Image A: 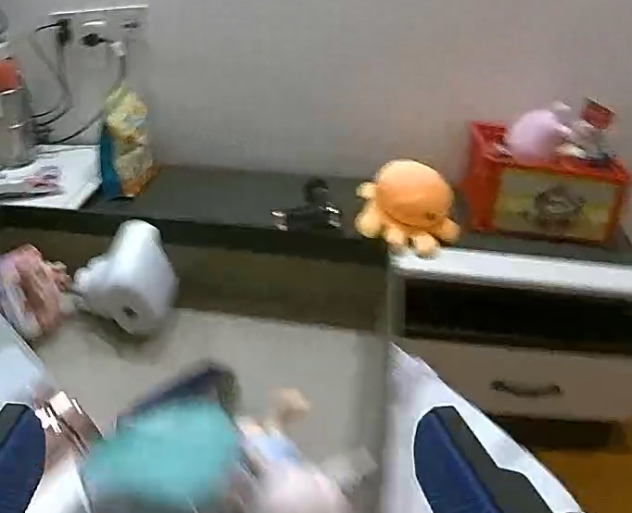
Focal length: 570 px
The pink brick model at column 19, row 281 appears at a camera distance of 0.312 m.
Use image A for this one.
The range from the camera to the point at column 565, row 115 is 1.061 m.
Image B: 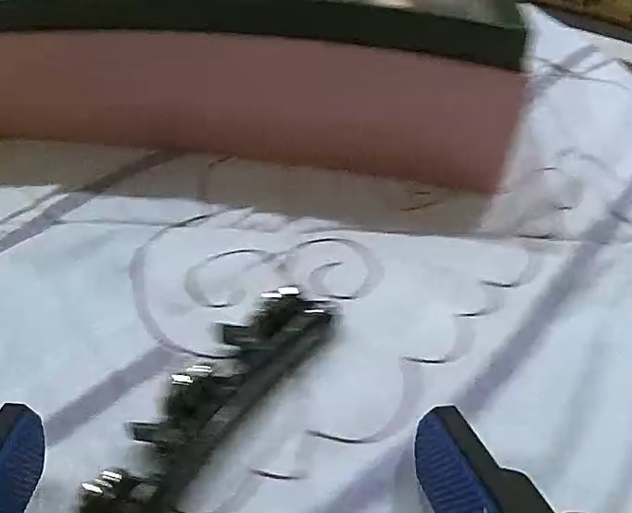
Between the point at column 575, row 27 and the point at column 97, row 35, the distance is 1.044 m.
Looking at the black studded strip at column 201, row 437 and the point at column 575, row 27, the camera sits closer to the black studded strip at column 201, row 437.
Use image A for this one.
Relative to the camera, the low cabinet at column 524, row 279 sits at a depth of 0.974 m.
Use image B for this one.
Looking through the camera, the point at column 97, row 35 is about 0.156 m away.
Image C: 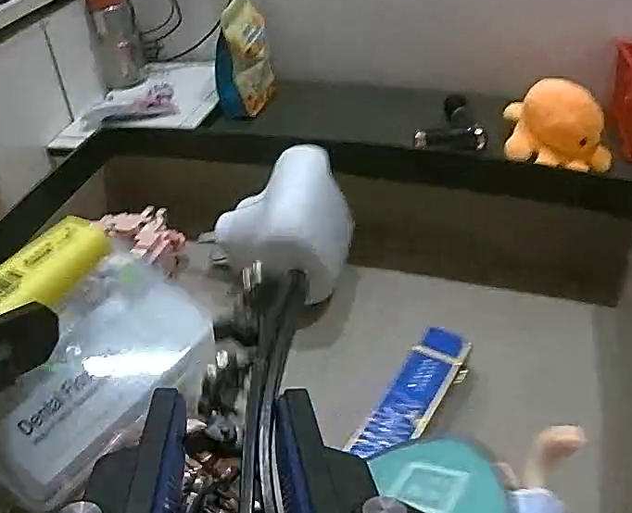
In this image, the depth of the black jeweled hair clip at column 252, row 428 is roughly 0.111 m.
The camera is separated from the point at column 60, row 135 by 1.037 m.
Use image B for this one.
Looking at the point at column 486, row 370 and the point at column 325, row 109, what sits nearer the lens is the point at column 486, row 370.
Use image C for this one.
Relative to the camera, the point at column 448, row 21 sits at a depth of 1.060 m.
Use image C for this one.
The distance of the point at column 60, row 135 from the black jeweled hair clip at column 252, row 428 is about 1.083 m.
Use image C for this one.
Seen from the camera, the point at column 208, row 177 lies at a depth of 0.283 m.
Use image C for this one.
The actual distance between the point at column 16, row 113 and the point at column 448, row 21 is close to 0.858 m.
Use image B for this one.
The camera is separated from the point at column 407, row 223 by 0.169 m.
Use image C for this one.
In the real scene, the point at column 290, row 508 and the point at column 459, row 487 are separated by 0.049 m, point to point.
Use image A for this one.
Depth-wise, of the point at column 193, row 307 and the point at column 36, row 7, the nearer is the point at column 193, row 307.
